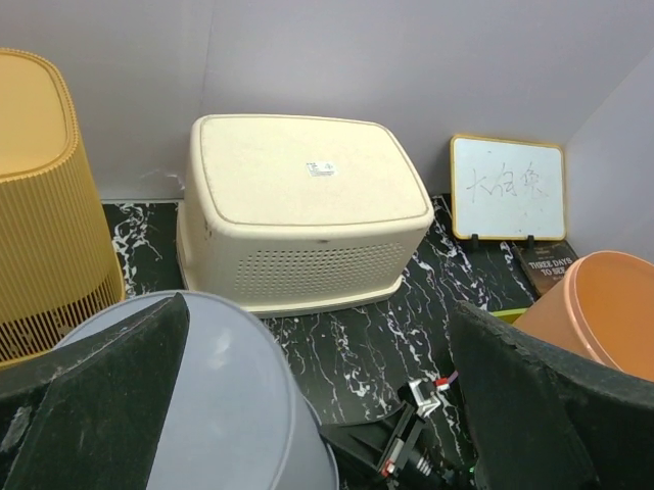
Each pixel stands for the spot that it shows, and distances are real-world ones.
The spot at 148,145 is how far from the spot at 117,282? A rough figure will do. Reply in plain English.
The actual distance between the spot at 117,282 and the spot at 148,145 is close to 240 millimeters.

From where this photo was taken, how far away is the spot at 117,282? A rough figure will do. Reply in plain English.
The spot at 117,282 sits 599 millimeters from the camera.

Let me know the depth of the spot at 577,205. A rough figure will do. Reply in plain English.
The estimated depth of the spot at 577,205 from the camera is 967 millimeters.

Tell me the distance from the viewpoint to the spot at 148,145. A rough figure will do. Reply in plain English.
From the lens, the spot at 148,145 is about 711 millimeters away.

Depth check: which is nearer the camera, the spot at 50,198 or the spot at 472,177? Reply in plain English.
Of the two, the spot at 50,198 and the spot at 472,177, the one nearest the camera is the spot at 50,198.

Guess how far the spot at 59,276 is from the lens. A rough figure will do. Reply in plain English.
In this image, the depth of the spot at 59,276 is roughly 476 millimeters.

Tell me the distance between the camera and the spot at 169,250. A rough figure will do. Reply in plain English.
Seen from the camera, the spot at 169,250 lies at a depth of 718 millimeters.

